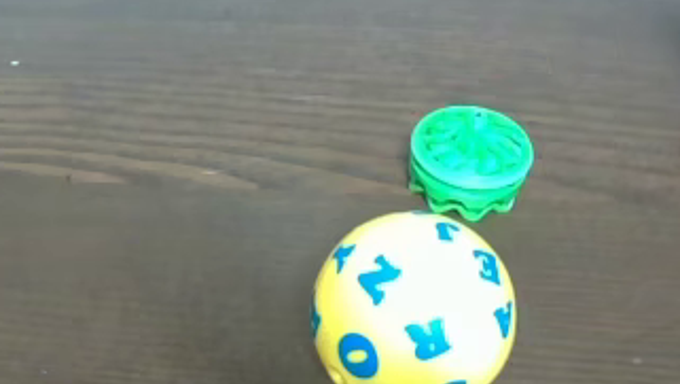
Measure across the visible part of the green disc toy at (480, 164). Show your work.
True size ~ 4.9 cm
Edges: (410, 145), (524, 177)
Size in the image = sqrt((524 - 410)**2 + (177 - 145)**2) = 118 px
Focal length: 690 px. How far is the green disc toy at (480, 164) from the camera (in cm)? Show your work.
Depth = focal length * true size / size in the image = 690 * 4.9 / 118 = 28.7 cm
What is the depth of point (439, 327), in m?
0.196
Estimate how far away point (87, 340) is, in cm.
26.3
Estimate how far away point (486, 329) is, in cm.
20.0
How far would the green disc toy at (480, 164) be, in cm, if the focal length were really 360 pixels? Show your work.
Depth = focal length * true size / size in the image = 360 * 4.9 / 118 = 14.9 cm
